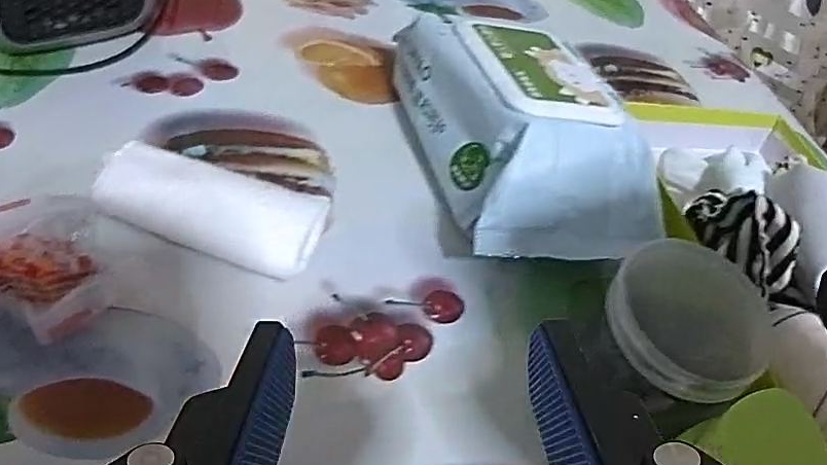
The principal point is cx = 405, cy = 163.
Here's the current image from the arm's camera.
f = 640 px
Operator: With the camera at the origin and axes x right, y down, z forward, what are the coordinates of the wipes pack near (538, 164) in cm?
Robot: (5.5, -0.4, 26.6)
